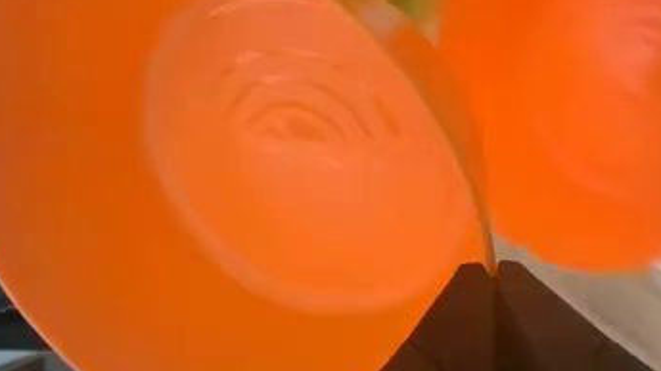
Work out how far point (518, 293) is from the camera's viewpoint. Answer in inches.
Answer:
Relative to the camera, point (518, 293) sits at a depth of 3.4 inches.
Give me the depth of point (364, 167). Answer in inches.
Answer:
The distance from the camera to point (364, 167) is 5.9 inches.
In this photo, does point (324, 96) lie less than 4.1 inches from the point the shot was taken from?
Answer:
no
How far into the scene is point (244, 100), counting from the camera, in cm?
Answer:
The depth of point (244, 100) is 15.5 centimetres.
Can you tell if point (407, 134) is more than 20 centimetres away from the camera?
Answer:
no
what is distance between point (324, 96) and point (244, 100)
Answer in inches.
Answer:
The estimated distance from point (244, 100) to point (324, 96) is 0.8 inches.
